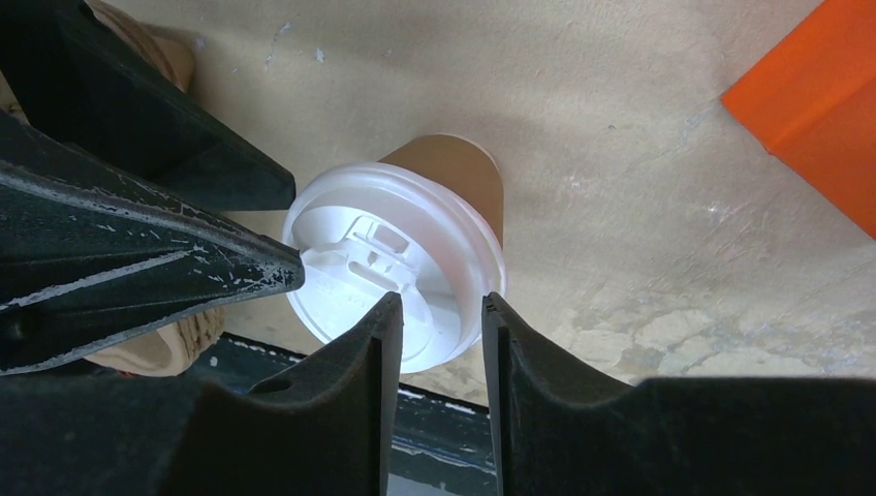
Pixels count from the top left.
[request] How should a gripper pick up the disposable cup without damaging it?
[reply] Grip it gently around its sides and keep it upright, so that it isn't crushed and nothing spills.
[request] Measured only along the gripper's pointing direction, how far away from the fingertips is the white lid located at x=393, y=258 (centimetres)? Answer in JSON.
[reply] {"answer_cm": 1.1}
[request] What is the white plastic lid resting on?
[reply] A brown cup
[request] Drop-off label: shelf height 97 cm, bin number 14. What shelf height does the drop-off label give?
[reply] The label gives a shelf height of 97 cm.
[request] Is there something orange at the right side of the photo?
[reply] Yes, a flat orange item is visible at the upper right.
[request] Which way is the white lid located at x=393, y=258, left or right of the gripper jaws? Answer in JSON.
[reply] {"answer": "left"}
